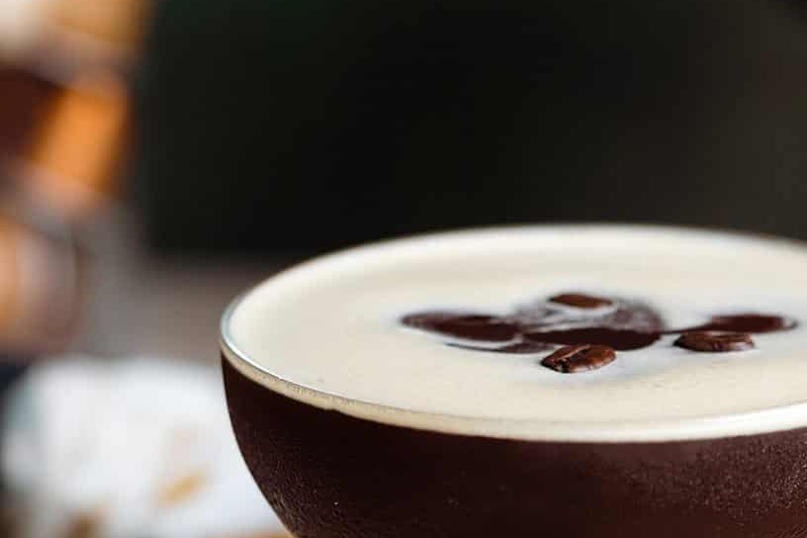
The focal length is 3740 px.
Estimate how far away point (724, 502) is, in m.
0.460
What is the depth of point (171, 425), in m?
0.675
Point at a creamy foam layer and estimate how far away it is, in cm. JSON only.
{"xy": [619, 398], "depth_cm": 45.8}
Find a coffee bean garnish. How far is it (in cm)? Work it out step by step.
Pixel: (592, 331)
Opposite edges: (400, 320), (791, 327)
Size in pixels = sqrt((791 - 400)^2 + (327 - 320)^2) = 391 px
Physical size: about 5.1 cm
Depth = focal length * physical size / size in pixels = 3740 * 5.1 / 391 = 48.8 cm
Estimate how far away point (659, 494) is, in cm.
45.6
